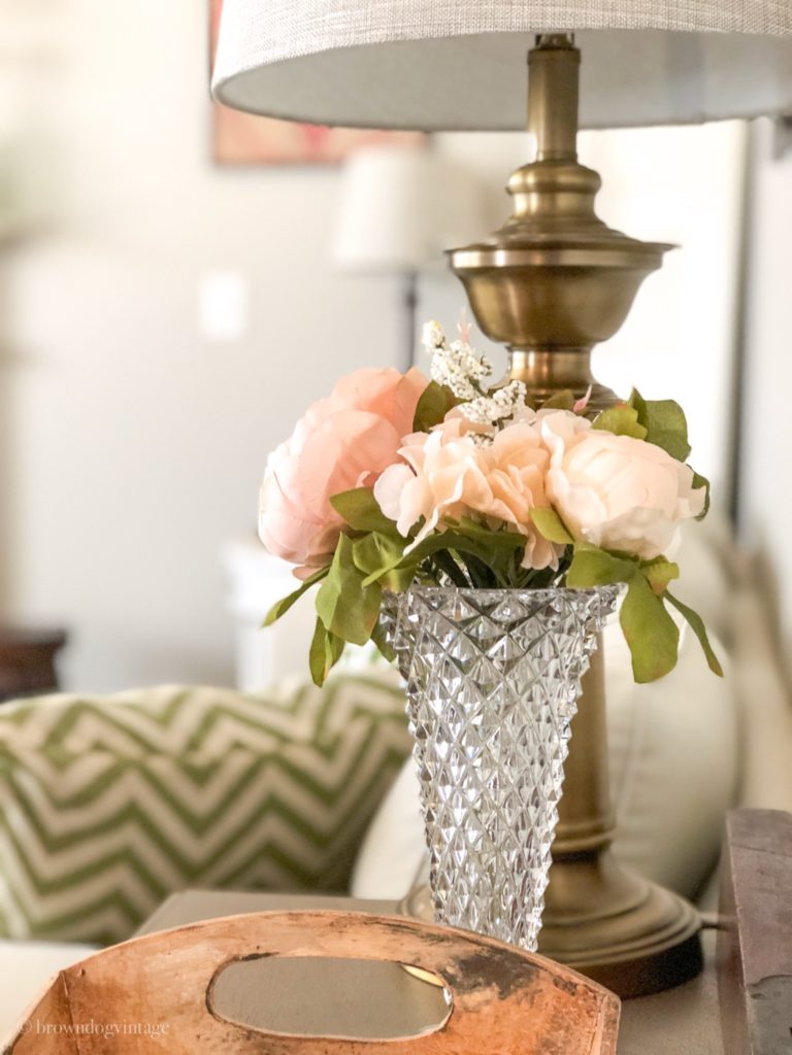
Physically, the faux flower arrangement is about two hundred twenty-one millimetres in length.
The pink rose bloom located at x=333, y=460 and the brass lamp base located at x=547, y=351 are two hundred twenty-five millimetres apart.
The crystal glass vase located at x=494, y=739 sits one thousand fifty-six millimetres from the camera.
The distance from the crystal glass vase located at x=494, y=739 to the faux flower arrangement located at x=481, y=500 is one hundred thirty-eight millimetres.
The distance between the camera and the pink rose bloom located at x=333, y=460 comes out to one thousand thirty-two millimetres.
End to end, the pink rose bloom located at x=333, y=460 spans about one hundred eleven millimetres.
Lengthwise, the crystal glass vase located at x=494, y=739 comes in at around one hundred seventy-seven millimetres.
